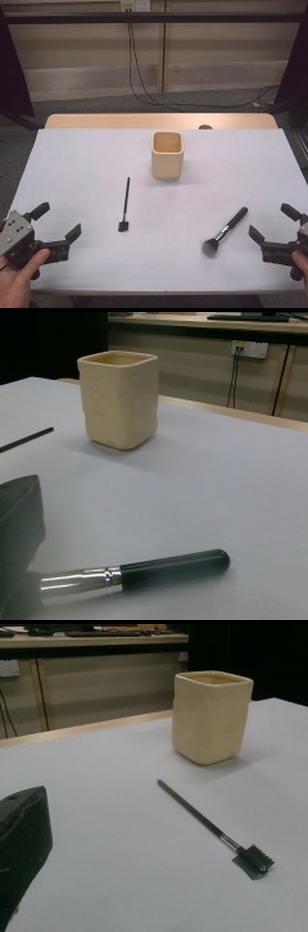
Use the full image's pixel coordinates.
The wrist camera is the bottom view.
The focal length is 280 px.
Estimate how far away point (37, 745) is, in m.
0.421
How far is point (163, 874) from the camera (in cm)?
21.9
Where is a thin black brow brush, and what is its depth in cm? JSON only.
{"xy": [216, 829], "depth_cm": 26.3}
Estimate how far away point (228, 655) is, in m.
1.459
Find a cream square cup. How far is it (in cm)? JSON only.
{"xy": [211, 716], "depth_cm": 33.8}
